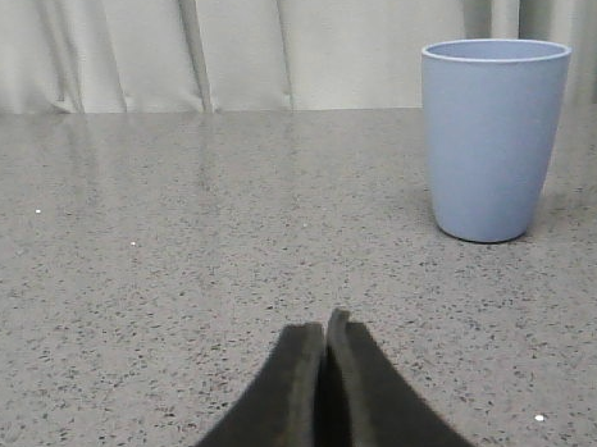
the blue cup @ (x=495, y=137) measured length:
12.2 cm
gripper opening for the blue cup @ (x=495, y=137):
6.8 cm
